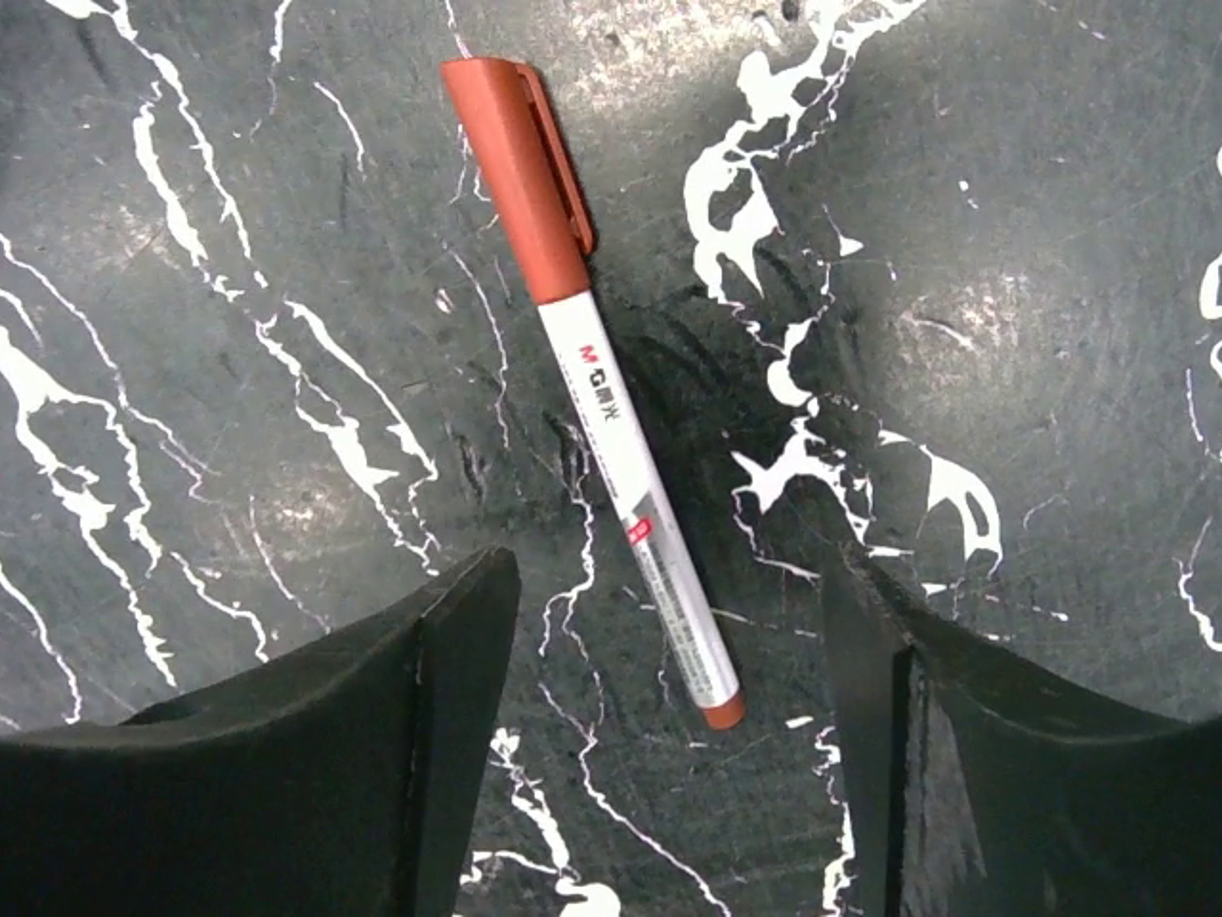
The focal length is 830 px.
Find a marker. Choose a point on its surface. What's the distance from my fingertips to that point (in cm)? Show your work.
Where the fingertips would meet: pixel (664, 566), depth ≈ 14.9 cm
Marker: pixel (495, 86), depth ≈ 13.5 cm
Forward = object depth - fingertip depth = 13.5 - 14.9 = -1.4 cm
Right of the fingertips ≈ -2.7 cm
Down from the fingertips ≈ -8.0 cm
Straight-line distance = √(forward² + right² + down²) = √((-1.4)² + (-2.7)² + (-8.0)²) = 8.6 cm
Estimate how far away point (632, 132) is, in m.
0.145
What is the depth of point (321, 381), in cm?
16.7
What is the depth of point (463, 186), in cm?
15.0
